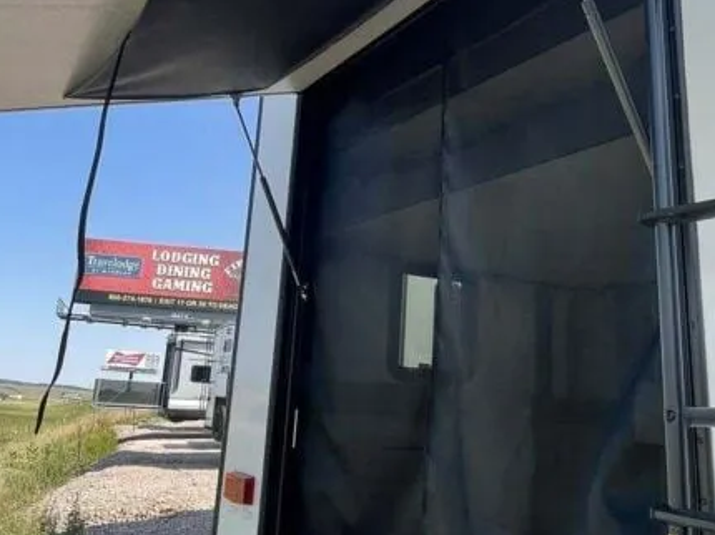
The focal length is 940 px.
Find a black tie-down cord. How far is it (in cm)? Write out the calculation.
Position in the image: (82, 235)
Endpoints: (40, 432), (130, 34)
Span in the image = sqrt((130 - 40)^2 + (432 - 34)^2) = 408 px
Physical span: about 69.7 cm
Depth = focal length * physical span / span in the image = 940 * 69.7 / 408 = 160.6 cm
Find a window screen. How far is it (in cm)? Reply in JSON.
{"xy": [493, 354], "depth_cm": 163.8}
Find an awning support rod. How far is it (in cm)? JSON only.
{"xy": [591, 10], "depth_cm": 127.1}
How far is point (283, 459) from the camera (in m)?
2.14
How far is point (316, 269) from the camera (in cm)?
222.4
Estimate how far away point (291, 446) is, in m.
2.16
